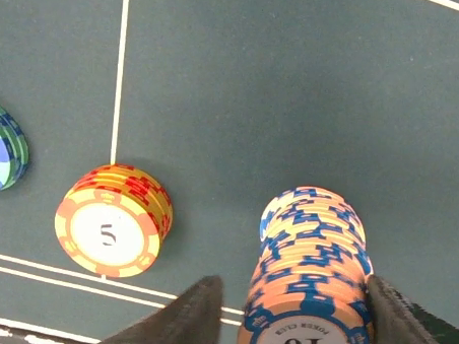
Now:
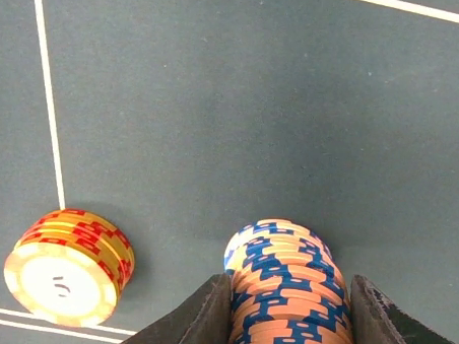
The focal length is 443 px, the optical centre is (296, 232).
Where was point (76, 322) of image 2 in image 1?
[115, 271]
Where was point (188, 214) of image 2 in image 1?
[231, 177]
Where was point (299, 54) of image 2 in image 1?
[353, 36]
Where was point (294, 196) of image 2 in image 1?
[331, 166]
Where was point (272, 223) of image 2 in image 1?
[311, 189]
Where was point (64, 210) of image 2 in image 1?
[114, 164]
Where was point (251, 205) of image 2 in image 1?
[290, 171]
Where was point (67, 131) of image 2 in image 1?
[131, 89]
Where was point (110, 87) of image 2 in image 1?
[179, 51]
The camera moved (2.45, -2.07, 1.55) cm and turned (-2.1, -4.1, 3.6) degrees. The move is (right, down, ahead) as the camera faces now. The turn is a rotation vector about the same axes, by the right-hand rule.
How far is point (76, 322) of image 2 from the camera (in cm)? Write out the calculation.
Same point in image 1: (115, 271)
Lens distortion: small
Without the rotation = (115, 271) rotated by (2.1, 4.1, -3.6) degrees = (154, 264)
Disparity in x = 154 − 76 = 78 px
Pixels from centre = 154 − 296 = -142 px
Depth = (focal length × move right − pixels from centre × move ahead) ÷ disparity = (443 × 2.45 − (-142) × 1.55) ÷ 78 = (1085.35 − (-220.1)) ÷ 78 = 1305.45 ÷ 78 = 16.7 cm
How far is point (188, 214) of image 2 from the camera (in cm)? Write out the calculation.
Same point in image 1: (231, 177)
Lens distortion: small
Without the rotation = (231, 177) rotated by (2.1, 4.1, -3.6) degrees = (259, 164)
Disparity in x = 259 − 188 = 71 px
Pixels from centre = 259 − 296 = -37 px
Depth = (focal length × move right − pixels from centre × move ahead) ÷ disparity = (443 × 2.45 − (-37) × 1.55) ÷ 71 = (1085.35 − (-57.35)) ÷ 71 = 1142.7 ÷ 71 = 16.1 cm
